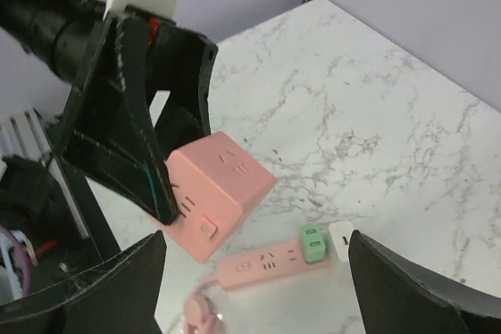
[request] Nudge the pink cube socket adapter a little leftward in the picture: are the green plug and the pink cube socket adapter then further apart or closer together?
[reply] further apart
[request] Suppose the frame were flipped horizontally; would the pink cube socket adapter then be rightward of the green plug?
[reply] yes
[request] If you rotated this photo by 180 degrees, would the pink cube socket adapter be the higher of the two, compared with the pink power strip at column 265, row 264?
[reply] no
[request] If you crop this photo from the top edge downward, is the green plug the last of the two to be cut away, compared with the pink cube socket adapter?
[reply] yes
